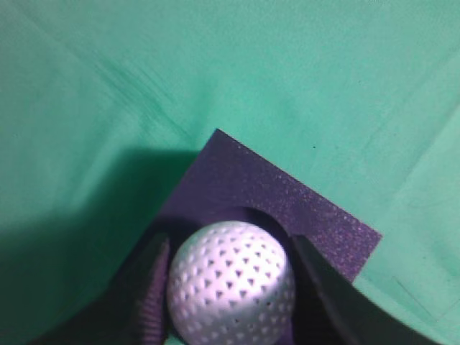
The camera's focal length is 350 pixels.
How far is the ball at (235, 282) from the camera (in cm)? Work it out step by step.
Actual span ≈ 3.6 cm
Opposite edges: (167, 282), (294, 282)
Span in pixels = 294 - 167 = 127 px
Distance = focal length * actual span / span in pixels = 350 * 3.6 / 127 = 9.9 cm
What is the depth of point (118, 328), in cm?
6.6
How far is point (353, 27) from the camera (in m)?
0.251
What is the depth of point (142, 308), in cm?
7.6
